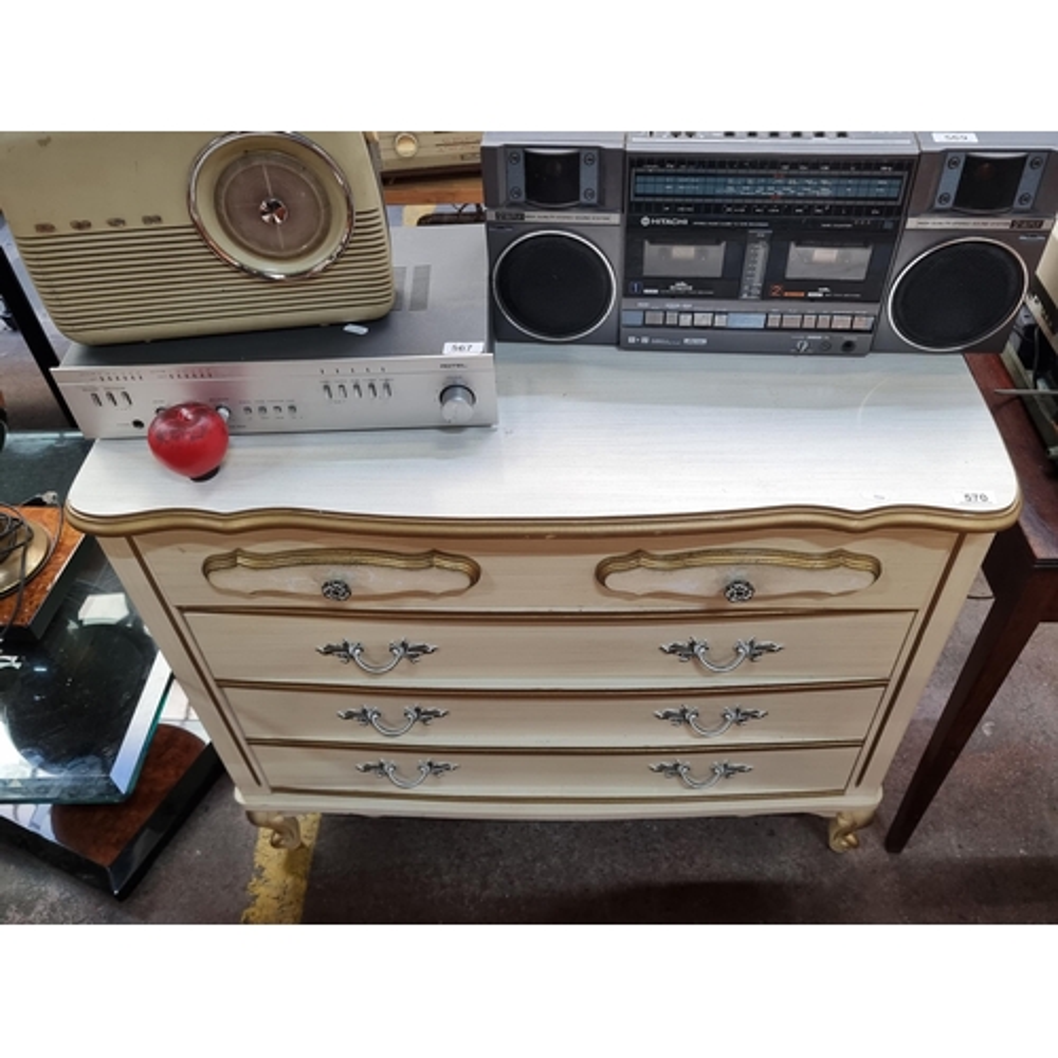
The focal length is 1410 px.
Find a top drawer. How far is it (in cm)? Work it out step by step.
Position in the image: (553, 574)
Endpoints: (147, 561), (940, 574)
Size in the image = sqrt((940 - 147)^2 + (574 - 561)^2) = 793 px
True size: about 78.1 cm
Distance = focal length * true size / size in the image = 1410 * 78.1 / 793 = 138.9 cm
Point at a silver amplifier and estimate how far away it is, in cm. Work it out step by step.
Position in the image: (316, 360)
Endpoints: (70, 407), (485, 326)
Size in the image = sqrt((485 - 70)^2 + (407 - 326)^2) = 423 px
True size: about 40.9 cm
Distance = focal length * true size / size in the image = 1410 * 40.9 / 423 = 136.3 cm
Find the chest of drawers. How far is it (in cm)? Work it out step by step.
Position in the image: (576, 589)
Endpoints: (151, 627), (1014, 513)
Size in the image = sqrt((1014 - 151)^2 + (627 - 513)^2) = 870 px
True size: about 88.6 cm
Distance = focal length * true size / size in the image = 1410 * 88.6 / 870 = 143.6 cm
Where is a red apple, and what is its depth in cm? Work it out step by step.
Position in the image: (189, 439)
Endpoints: (151, 422), (223, 455)
Size in the image = sqrt((223 - 151)^2 + (455 - 422)^2) = 79 px
True size: about 7.4 cm
Distance = focal length * true size / size in the image = 1410 * 7.4 / 79 = 132.1 cm
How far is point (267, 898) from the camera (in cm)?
186.1
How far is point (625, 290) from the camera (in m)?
1.424
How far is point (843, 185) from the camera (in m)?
1.328
